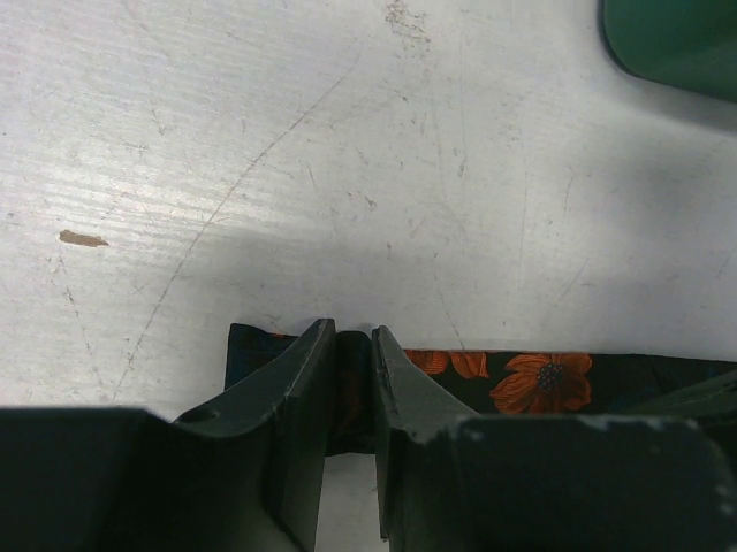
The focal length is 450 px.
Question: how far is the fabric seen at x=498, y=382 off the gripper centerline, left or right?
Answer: That's 5.5 cm right.

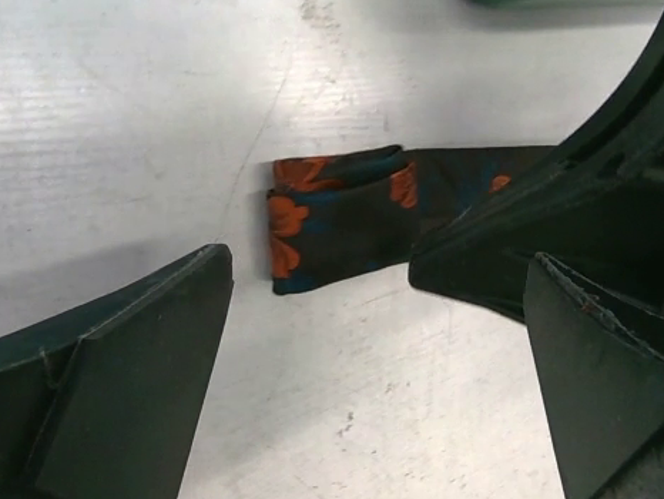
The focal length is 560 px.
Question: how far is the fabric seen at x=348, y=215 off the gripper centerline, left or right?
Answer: That's 1.3 cm left.

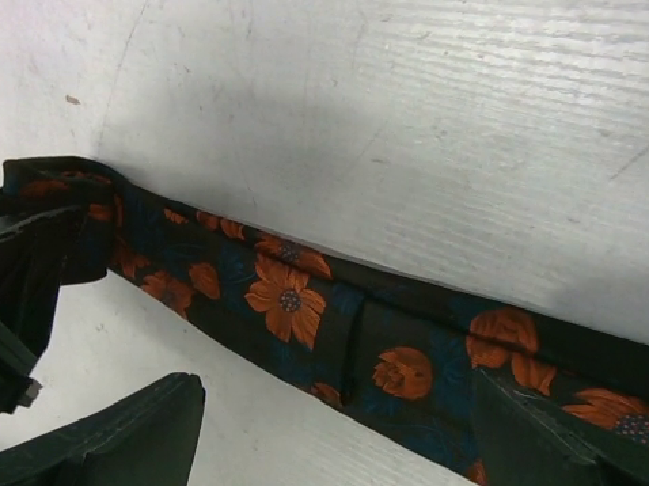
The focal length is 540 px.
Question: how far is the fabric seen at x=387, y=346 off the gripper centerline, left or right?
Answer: That's 2.1 cm right.

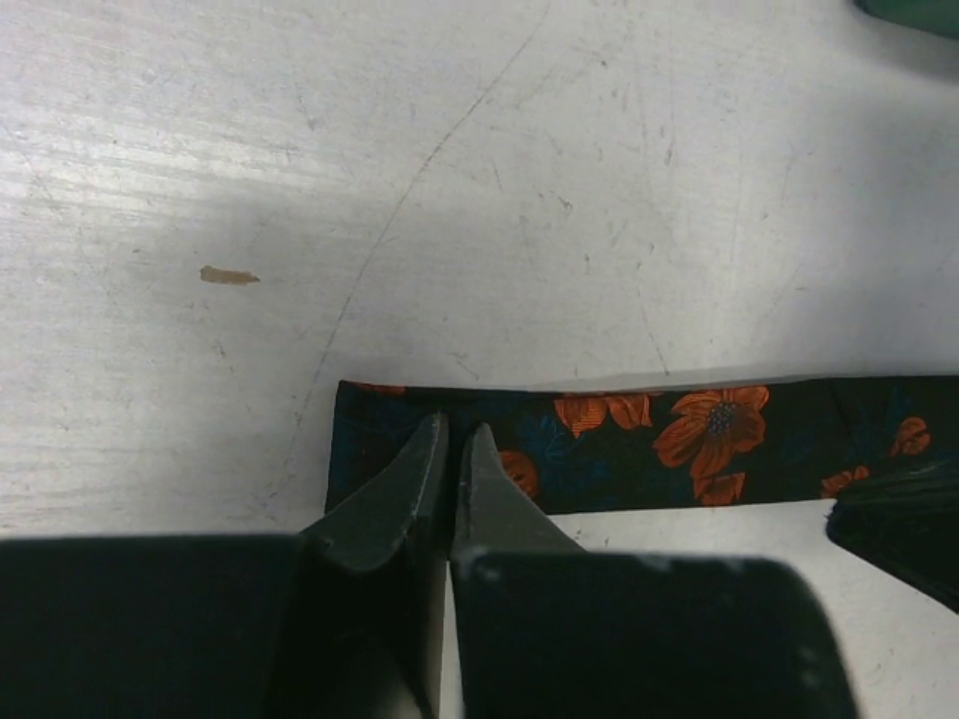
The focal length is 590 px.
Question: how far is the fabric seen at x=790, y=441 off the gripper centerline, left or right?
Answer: That's 11.5 cm right.

